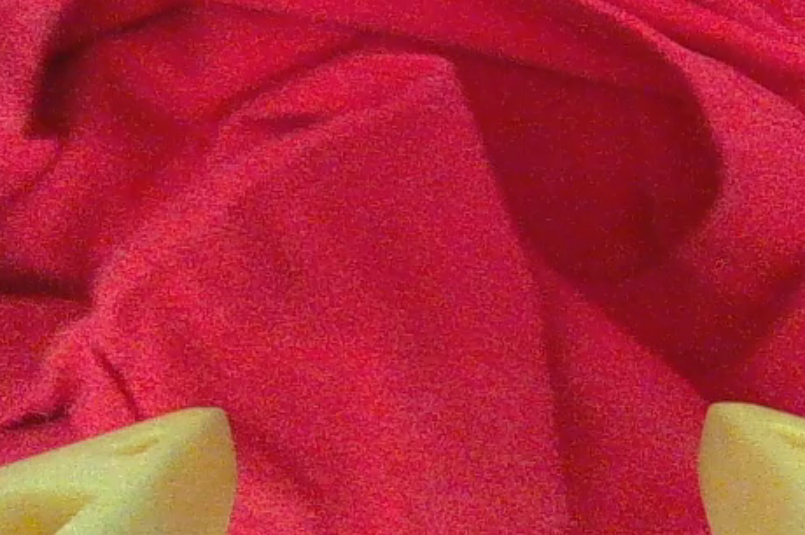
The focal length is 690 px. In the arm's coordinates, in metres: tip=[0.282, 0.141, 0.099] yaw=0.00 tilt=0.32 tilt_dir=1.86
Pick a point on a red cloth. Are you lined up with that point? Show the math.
Red cloth: pixel (413, 116)
Where the gripper would land: (484, 328)
Error right in the picture ≈ -0.014 m
Error up in the picture ≈ 0.041 m
Picture right, in the arm's axes = (cos(yaw), sin(yaw)) = (cos(0.00), sin(0.00)) = (1.000, 0.000)
Picture up, in the arm's axes = (-sin(yaw), cos(yaw)) = (0.000, 1.000)
Move = error right × picture right + error up × picture up = -0.014 × (1.000, 0.000) + 0.041 × (0.000, 1.000) = (-0.014, 0.041) m
Goal = tip + move = (0.282, 0.141) + (-0.014, 0.041) = (0.268, 0.182) m
Length of the move = √((-0.014)² + 0.041²) = 0.043 m
Lined up (within 0.02 m)? 0.043 ≥ 0.02, so no
